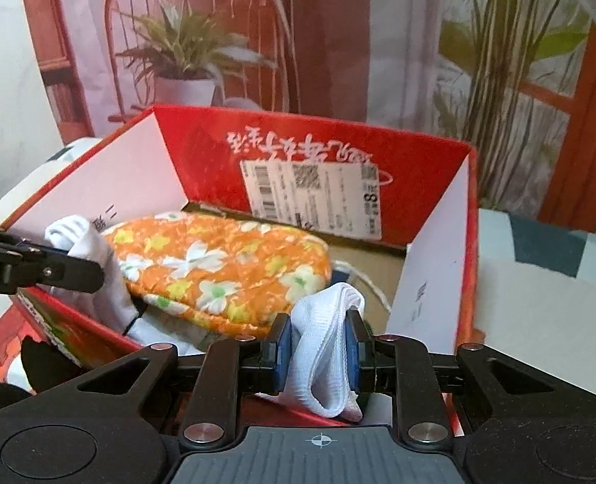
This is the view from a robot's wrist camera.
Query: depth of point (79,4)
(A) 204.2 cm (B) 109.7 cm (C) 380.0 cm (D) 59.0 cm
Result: D
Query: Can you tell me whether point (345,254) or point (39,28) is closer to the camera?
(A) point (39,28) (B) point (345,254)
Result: B
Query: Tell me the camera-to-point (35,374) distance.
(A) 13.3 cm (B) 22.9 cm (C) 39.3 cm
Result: B
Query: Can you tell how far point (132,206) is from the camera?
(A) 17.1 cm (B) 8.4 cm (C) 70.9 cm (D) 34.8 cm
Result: D
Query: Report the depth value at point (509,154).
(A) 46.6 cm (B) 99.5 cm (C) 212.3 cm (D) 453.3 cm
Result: A
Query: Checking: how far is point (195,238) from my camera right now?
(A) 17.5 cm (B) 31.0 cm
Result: B
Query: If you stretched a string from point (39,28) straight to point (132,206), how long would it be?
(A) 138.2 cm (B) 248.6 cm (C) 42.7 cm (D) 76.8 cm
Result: D
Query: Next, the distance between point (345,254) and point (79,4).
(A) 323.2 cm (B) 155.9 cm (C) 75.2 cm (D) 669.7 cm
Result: C
